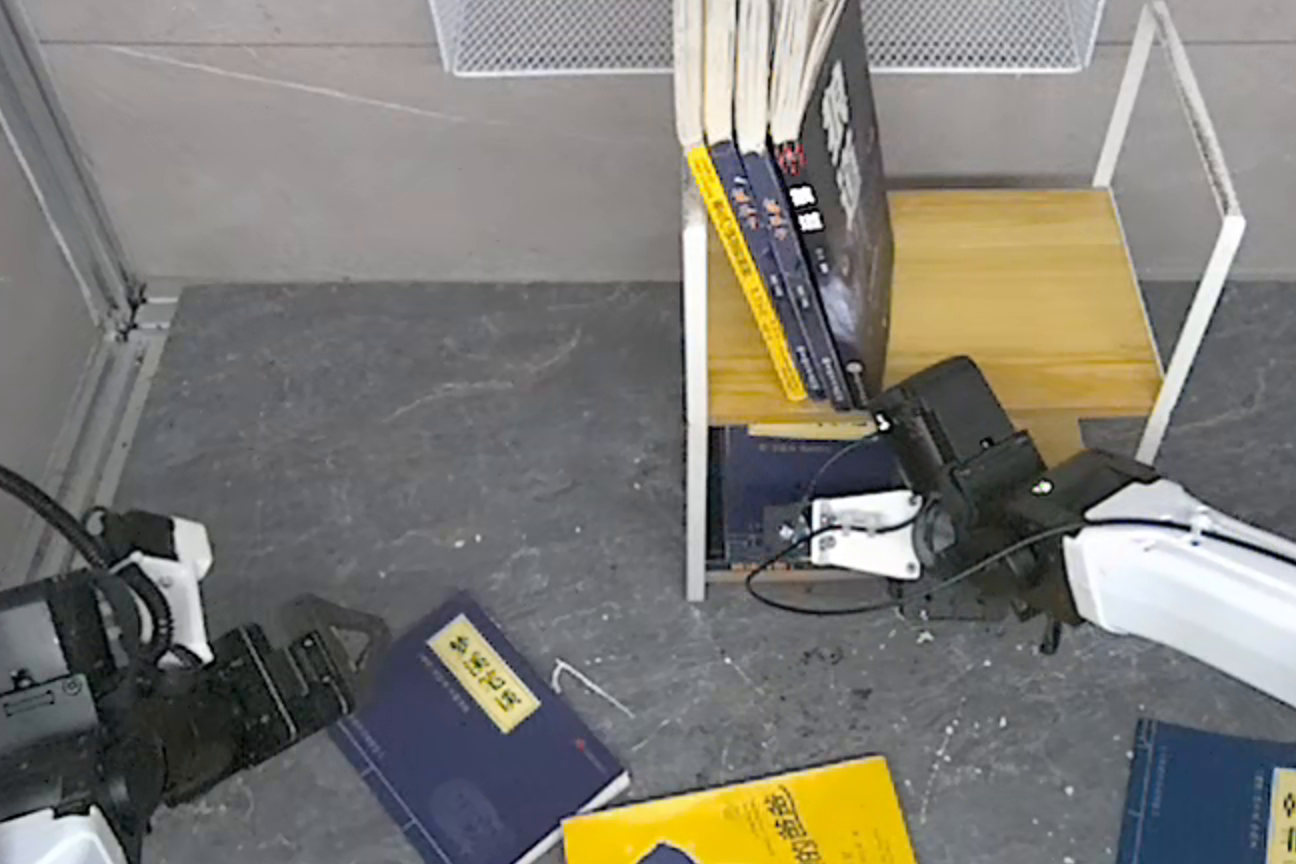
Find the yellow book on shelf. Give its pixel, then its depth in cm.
(689, 9), 80.2 cm
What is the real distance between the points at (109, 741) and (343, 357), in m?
0.596
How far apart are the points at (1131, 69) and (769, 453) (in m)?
0.352
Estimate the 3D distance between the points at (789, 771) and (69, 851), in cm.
48.9
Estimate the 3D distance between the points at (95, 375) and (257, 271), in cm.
16.1
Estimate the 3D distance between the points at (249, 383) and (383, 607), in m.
0.258
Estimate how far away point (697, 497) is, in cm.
94.1
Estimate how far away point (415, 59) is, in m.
0.949
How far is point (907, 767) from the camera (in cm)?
95.1
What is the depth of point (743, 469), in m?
1.027
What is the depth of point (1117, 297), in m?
0.948
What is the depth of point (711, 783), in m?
0.945
